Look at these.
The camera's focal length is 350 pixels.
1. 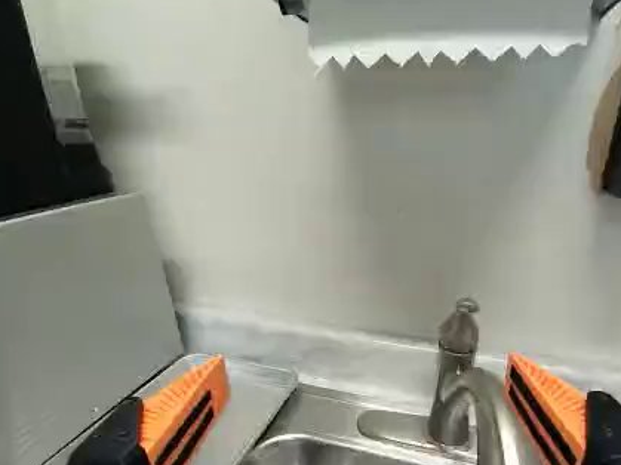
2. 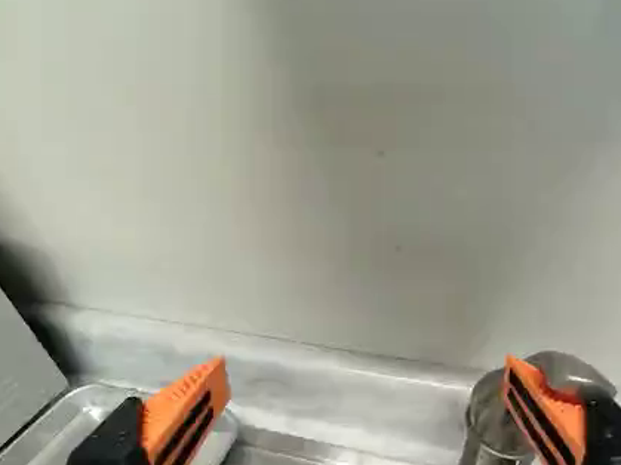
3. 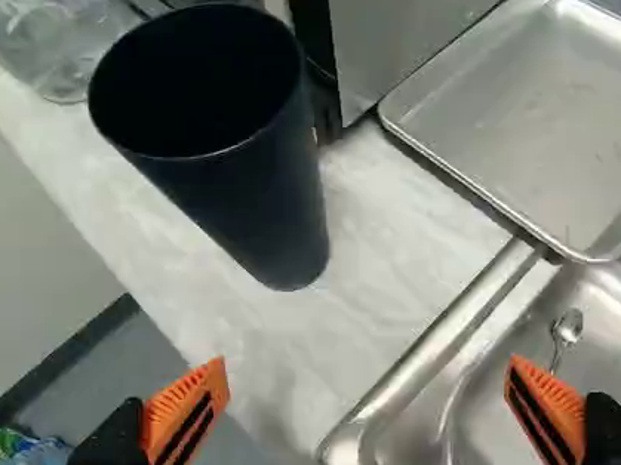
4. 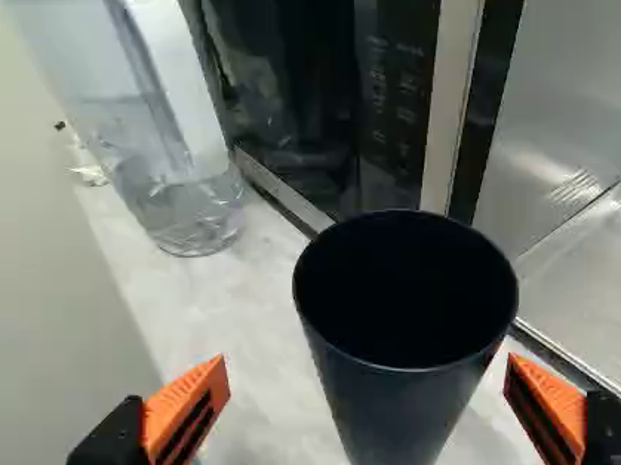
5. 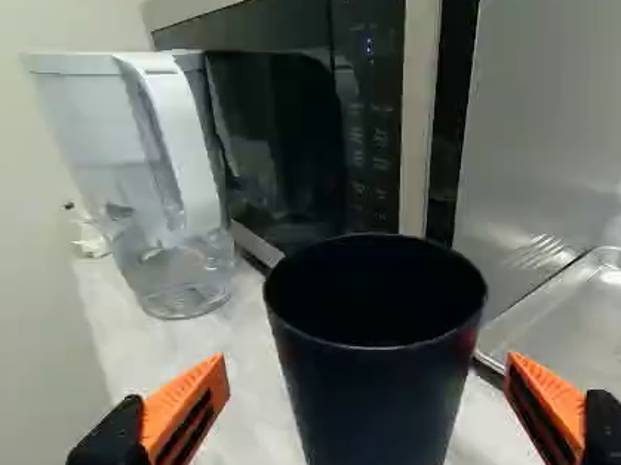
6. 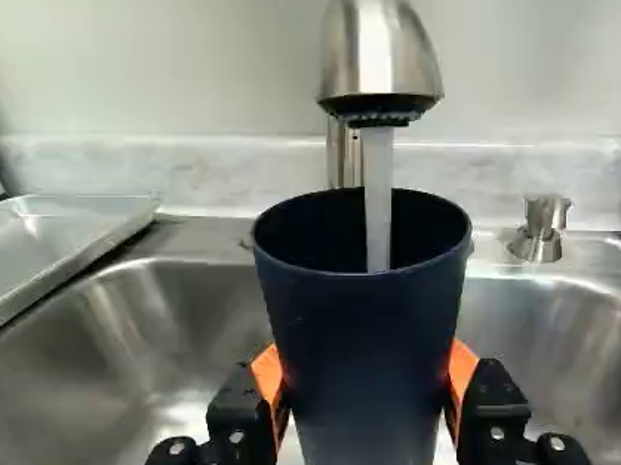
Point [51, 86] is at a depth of 21.1 in.
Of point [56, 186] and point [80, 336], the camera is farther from point [56, 186].
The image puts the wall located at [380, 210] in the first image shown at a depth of 20.2 in.
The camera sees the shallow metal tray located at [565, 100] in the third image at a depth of 13.3 in.
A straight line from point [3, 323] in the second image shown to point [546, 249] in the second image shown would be 20.4 in long.
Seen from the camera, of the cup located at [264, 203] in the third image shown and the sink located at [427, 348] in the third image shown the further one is the sink.
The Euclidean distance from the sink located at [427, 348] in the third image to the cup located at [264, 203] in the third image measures 6.4 in.
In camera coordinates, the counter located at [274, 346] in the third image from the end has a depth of 12.6 in.
